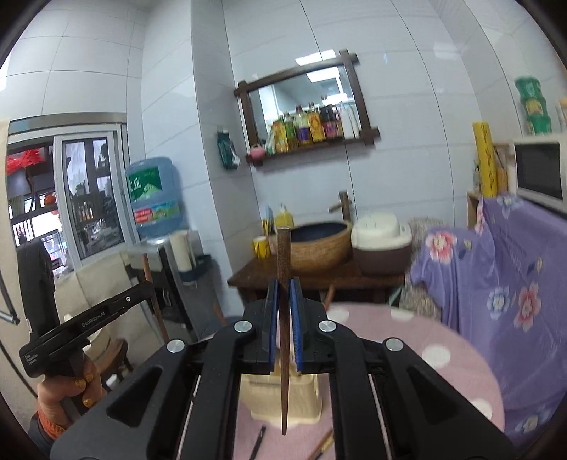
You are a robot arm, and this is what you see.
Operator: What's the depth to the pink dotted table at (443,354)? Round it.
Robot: Maybe 32 cm.
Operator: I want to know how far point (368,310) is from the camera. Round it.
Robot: I'd say 58 cm.
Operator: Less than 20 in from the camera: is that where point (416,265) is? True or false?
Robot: false
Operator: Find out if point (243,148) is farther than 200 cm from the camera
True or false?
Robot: false
